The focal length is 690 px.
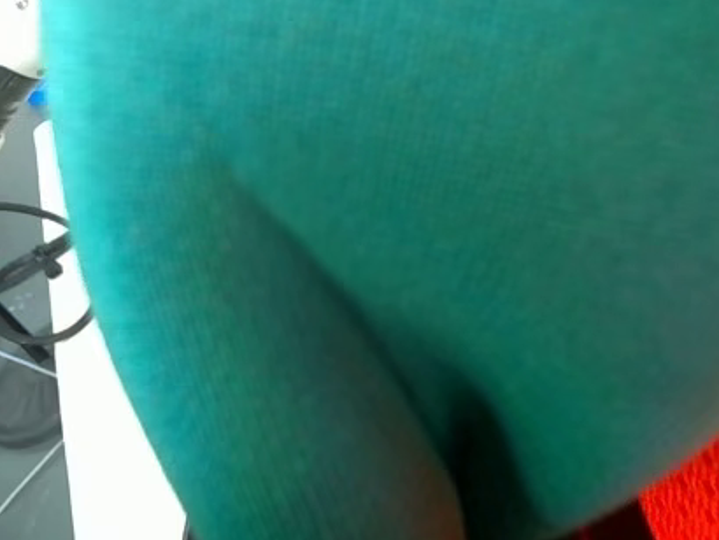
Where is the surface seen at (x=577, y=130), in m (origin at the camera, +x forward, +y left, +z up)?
(0.051, -0.016, 0.010)

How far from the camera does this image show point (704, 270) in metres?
0.055

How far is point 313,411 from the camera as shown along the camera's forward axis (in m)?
0.054

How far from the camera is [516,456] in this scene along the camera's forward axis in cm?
6.3

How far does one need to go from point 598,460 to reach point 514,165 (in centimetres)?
2.8

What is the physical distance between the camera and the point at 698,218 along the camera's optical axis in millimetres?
53

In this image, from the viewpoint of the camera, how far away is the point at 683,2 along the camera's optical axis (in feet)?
0.154

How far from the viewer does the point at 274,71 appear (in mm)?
50

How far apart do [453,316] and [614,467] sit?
0.066 feet

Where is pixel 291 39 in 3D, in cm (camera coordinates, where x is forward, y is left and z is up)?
(4.9, 0.5, 1.7)

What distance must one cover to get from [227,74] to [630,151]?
0.030 meters

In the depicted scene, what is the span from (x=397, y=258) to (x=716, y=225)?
0.080 feet

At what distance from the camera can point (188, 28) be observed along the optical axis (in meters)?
0.049

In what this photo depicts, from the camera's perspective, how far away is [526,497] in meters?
0.064

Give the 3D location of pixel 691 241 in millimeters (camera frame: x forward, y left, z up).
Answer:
(54, -25, 2)

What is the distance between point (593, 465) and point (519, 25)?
0.038m

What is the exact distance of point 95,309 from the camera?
5.7cm
